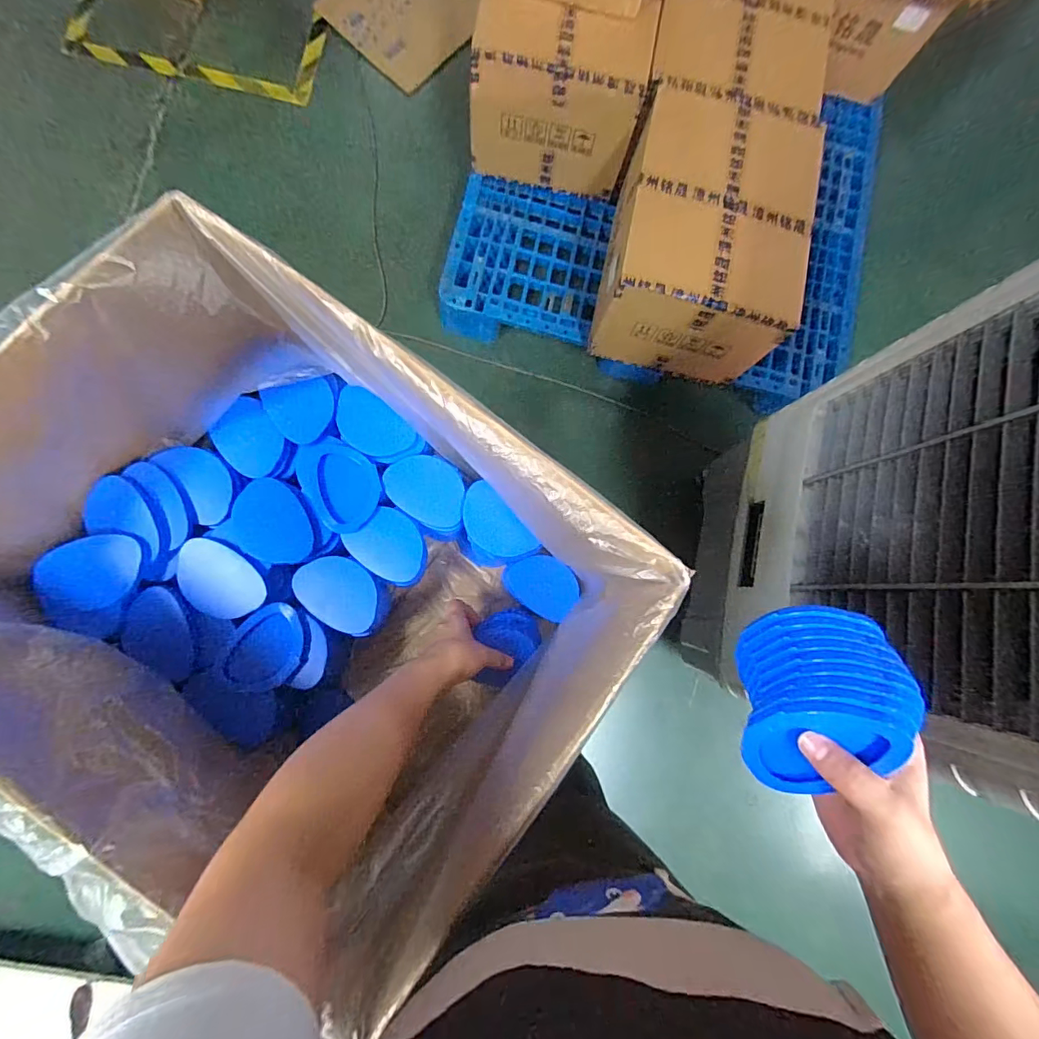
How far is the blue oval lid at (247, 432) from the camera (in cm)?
53.4
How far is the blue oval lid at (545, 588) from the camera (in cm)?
61.3
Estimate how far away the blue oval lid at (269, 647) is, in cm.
49.7
